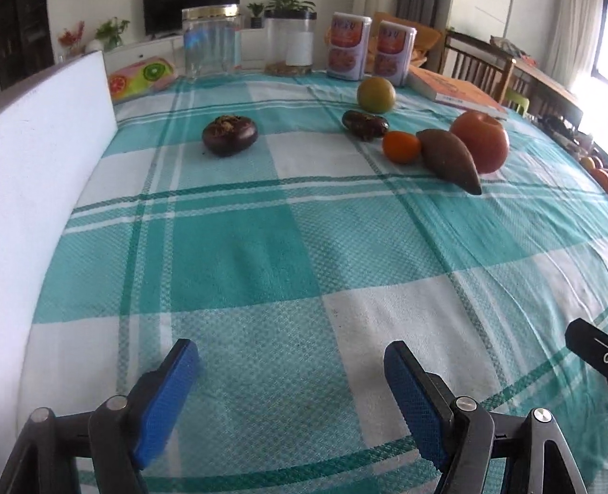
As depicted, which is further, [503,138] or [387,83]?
[387,83]

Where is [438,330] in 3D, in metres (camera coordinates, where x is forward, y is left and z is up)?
(0.133, -0.069, -0.041)

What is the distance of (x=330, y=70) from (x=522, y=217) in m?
0.370

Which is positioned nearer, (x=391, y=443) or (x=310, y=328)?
(x=391, y=443)

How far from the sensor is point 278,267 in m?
0.151

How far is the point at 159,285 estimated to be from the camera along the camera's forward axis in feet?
0.444

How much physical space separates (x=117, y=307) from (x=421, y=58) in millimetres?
2013

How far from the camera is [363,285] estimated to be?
148 mm

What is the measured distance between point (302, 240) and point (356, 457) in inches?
4.51

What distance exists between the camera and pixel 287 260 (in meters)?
0.154

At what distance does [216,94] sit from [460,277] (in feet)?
1.140

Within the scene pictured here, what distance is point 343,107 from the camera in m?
0.325

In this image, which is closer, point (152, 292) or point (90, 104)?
point (152, 292)

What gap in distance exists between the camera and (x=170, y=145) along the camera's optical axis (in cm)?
23.4

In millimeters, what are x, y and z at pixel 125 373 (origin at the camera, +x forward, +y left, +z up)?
(101, 77, -54)

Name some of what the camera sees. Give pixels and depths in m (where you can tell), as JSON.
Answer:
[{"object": "red apple", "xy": [480, 141], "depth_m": 0.231}, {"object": "teal checked tablecloth", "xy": [293, 246], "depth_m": 0.162}, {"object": "clear jar", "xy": [212, 40]}, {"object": "fruit-print pack", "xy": [141, 77], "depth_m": 0.322}, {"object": "green-yellow round fruit", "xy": [376, 93], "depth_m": 0.308}, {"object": "white foam board", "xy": [4, 218]}]

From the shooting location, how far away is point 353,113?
254mm

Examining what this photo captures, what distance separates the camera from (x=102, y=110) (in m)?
0.210
